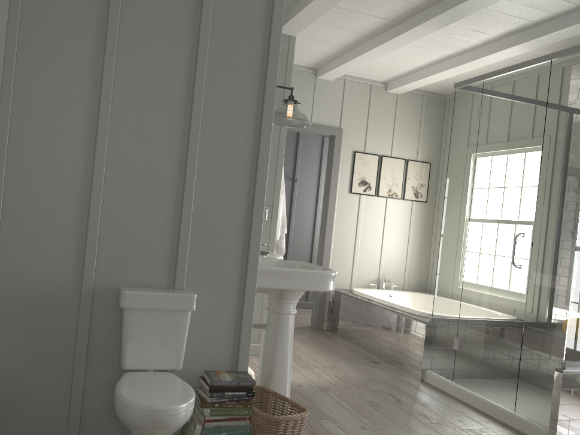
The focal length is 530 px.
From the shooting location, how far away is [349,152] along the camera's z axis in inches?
230

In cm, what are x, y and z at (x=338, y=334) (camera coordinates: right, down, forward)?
(50, 122, 553)

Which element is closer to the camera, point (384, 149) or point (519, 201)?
point (519, 201)

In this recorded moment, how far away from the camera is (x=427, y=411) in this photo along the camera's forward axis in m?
3.50

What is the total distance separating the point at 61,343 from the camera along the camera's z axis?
2205mm

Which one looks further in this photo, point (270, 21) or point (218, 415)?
point (270, 21)

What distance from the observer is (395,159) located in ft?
19.8

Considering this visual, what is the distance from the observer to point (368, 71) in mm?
5607

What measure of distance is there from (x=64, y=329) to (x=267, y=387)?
3.96 ft

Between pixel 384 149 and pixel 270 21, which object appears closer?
pixel 270 21

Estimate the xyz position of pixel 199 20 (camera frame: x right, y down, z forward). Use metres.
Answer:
(-0.41, -0.89, 2.39)

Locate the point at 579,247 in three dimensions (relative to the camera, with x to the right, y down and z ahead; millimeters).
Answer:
(1660, 173, 3167)

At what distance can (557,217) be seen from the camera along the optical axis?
3.29m

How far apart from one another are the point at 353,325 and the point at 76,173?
3.65 metres

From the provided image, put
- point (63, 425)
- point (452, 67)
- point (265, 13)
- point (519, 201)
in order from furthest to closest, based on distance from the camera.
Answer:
point (452, 67) → point (519, 201) → point (265, 13) → point (63, 425)

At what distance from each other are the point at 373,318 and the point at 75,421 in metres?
3.21

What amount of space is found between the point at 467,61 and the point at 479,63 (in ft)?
0.32

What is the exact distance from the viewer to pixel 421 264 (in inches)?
245

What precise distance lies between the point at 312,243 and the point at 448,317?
320cm

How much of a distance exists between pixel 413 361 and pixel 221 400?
2457 millimetres

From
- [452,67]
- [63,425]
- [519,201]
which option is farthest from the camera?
[452,67]

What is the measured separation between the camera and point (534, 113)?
3.53m

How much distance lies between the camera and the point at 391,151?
19.8 ft
